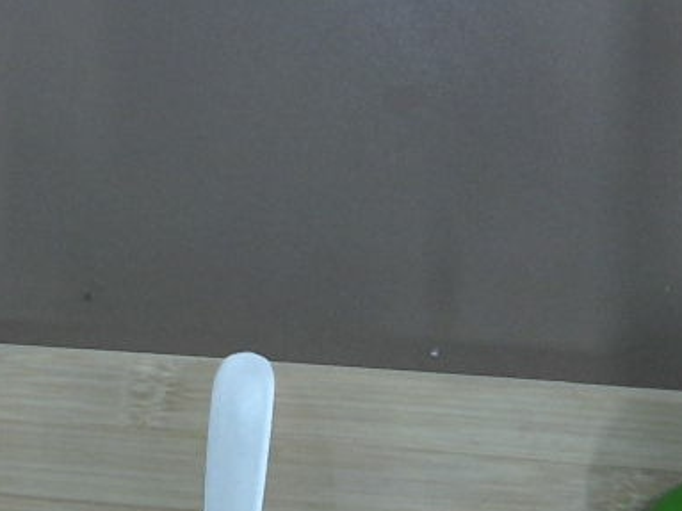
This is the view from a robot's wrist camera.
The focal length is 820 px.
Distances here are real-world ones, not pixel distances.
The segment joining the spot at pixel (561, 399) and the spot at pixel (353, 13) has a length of 0.127 metres.
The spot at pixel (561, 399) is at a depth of 0.233 metres.
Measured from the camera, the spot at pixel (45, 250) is 0.246 metres away.
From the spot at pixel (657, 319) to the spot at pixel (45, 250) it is 0.184 metres.
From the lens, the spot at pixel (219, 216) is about 0.248 metres away.
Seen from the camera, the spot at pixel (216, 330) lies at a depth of 0.247 metres.
